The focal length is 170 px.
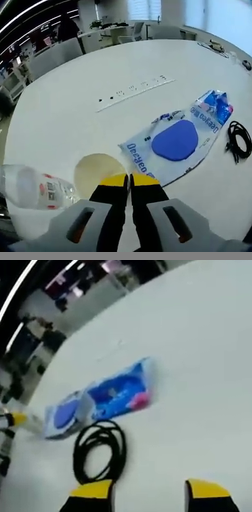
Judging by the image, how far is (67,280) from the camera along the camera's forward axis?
309.2 centimetres

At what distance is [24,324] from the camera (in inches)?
166.99

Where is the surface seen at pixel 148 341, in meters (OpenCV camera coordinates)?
(0.050, -0.100, 0.384)

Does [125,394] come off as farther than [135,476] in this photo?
Yes

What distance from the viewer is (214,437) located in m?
0.17

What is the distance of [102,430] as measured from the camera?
0.28m

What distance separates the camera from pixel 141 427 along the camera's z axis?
0.24 m

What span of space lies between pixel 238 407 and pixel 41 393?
827 mm

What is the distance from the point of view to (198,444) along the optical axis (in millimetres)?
173

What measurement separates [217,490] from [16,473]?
656 mm

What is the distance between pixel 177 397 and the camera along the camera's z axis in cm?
23.5

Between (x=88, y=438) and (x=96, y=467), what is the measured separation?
2.18 inches

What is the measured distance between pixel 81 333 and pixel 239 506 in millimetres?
1016

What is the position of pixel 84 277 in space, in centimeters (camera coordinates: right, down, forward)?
(-95.7, -236.3, 320.0)

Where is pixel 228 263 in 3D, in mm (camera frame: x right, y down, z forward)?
(342, -454, 428)

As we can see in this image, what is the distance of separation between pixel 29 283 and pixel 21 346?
185.3 centimetres

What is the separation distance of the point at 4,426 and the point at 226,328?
1.758 feet

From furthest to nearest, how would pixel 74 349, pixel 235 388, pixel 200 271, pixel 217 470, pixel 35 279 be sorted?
pixel 35 279
pixel 74 349
pixel 200 271
pixel 235 388
pixel 217 470

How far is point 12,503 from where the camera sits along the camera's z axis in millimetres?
397

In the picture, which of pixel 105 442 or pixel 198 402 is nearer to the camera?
pixel 198 402

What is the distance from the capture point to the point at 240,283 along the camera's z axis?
12.13 inches

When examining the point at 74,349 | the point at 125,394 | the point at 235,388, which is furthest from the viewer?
the point at 74,349

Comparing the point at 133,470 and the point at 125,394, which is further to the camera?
the point at 125,394
